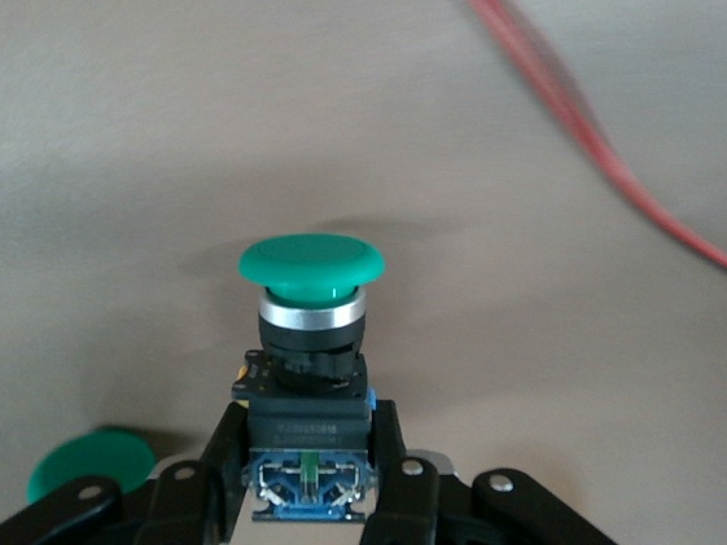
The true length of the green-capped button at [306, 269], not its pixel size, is 4 centimeters.
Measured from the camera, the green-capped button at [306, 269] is 13 centimeters away.
